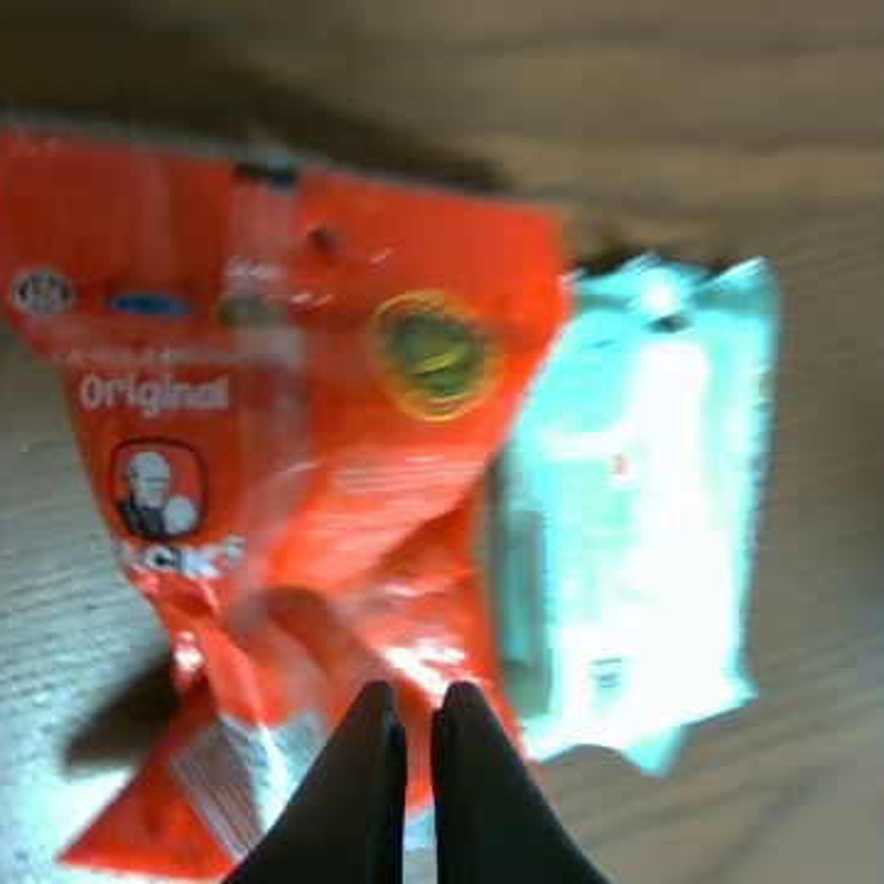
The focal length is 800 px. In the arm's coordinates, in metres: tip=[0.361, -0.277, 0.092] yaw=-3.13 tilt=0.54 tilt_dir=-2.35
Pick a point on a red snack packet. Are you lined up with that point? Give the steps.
Red snack packet: at (293, 317)
Spot straight below the gripper: (279, 594)
Gap right in the picture ~ 0.002 m
Gap up in the picture ~ 0.052 m
Picture right, in the arm's axes = (cos(yaw), sin(yaw)) = (cos(-3.13), sin(-3.13)) = (-1.000, -0.012)
Picture up, in the arm's axes = (-sin(yaw), cos(yaw)) = (0.012, -1.000)
Move = gap right * picture right + gap up * picture up = 0.002 * (-1.000, -0.012) + 0.052 * (0.012, -1.000) = (-0.001, -0.052) m
Goal = tip + move = (0.361, -0.277) + (-0.001, -0.052) = (0.360, -0.329) m
Length of the move = sqrt((-0.001)**2 + (-0.052)**2) = 0.052 m
Lined up (within 0.02 m)? 0.052 >= 0.02, so no
